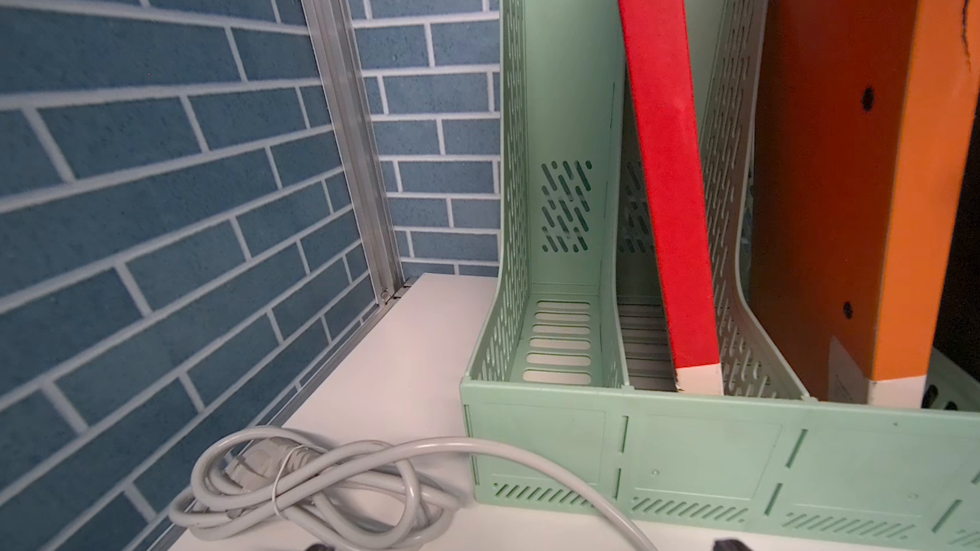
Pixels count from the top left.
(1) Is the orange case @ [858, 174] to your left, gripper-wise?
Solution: no
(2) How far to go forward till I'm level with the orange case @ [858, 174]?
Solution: 108mm
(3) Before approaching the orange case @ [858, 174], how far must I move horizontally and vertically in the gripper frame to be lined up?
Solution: right 138mm, up 64mm
